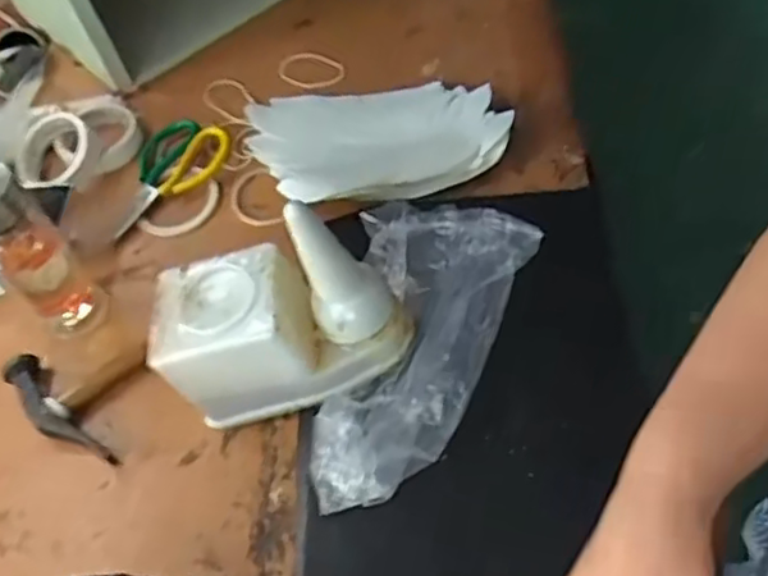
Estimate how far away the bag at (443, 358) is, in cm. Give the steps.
Edge pixels: (451, 204), (380, 504)
Physical size ~ 28.6 cm
Size in pixels = sqrt((451 - 380)**2 + (504 - 204)**2) = 308 px
Focal length ~ 800 px
Depth = focal length * physical size / size in pixels = 800 * 28.6 / 308 = 74.3 cm
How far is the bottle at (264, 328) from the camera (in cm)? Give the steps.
Edge pixels: (166, 381), (370, 265)
Physical size ~ 20.6 cm
Size in pixels = sqrt((370 - 166)**2 + (381 - 265)**2) = 235 px
Depth = focal length * physical size / size in pixels = 800 * 20.6 / 235 = 70.1 cm
